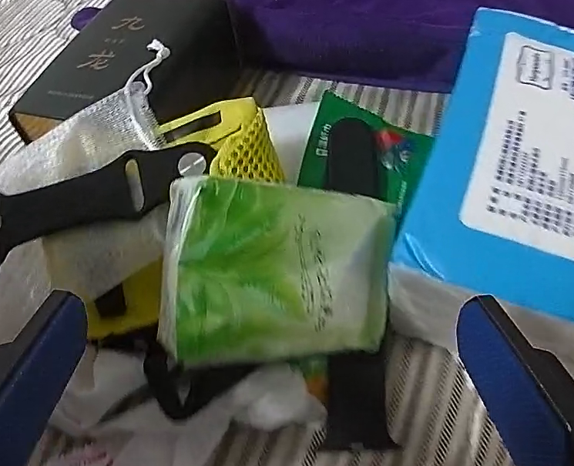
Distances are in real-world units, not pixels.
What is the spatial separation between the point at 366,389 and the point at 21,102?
0.676ft

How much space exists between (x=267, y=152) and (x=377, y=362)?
9.1cm

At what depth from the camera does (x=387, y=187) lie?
0.647 ft

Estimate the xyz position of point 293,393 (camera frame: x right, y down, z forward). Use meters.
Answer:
(0.003, 0.057, 0.161)

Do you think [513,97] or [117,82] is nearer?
[513,97]

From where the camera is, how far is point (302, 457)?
0.168m

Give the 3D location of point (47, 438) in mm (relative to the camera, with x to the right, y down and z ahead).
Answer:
(-104, 95, 178)

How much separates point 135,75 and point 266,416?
0.149 m

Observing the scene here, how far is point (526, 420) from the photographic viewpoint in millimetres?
78

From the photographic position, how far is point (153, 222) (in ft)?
0.537

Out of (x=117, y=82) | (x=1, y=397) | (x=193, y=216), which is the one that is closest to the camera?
(x=1, y=397)

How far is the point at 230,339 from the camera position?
13.1 centimetres

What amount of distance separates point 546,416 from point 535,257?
0.073 metres

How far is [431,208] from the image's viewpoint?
15.0 cm

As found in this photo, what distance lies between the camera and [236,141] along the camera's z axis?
16.7 centimetres

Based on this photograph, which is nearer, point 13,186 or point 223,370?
point 223,370

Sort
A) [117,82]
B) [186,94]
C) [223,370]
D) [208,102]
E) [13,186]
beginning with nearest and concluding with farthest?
1. [223,370]
2. [13,186]
3. [117,82]
4. [186,94]
5. [208,102]

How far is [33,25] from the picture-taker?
0.374m

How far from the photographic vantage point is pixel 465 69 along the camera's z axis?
0.603ft

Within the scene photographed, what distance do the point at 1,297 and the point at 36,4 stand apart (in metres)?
0.386

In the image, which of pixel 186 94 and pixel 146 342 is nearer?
pixel 146 342

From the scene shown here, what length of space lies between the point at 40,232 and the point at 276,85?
170mm

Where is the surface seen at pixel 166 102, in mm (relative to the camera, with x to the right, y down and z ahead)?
(-57, -60, 210)
